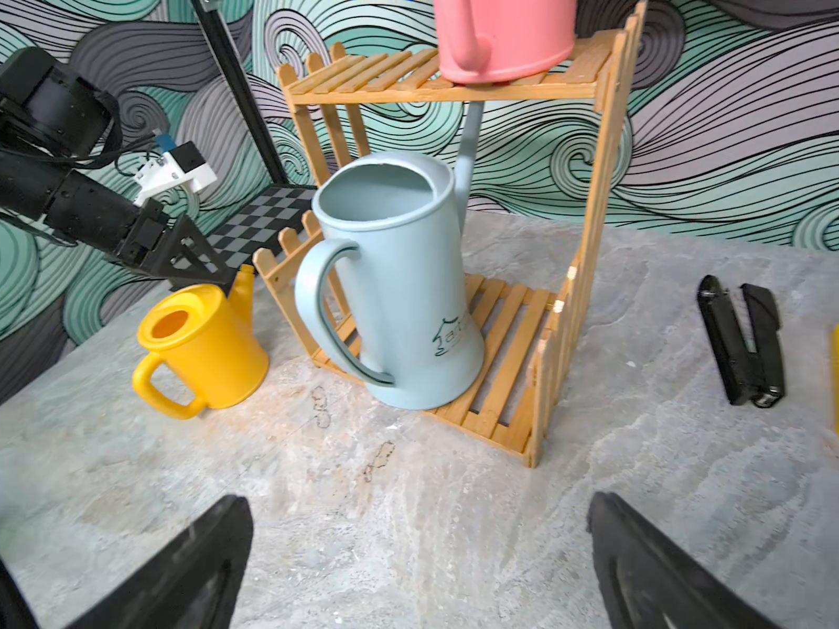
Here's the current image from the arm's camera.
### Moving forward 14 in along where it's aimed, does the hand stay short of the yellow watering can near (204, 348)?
No.

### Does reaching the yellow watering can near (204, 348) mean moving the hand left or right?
left

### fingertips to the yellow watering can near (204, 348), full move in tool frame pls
9.4 in to the left, 4.9 in down, 10.8 in forward.

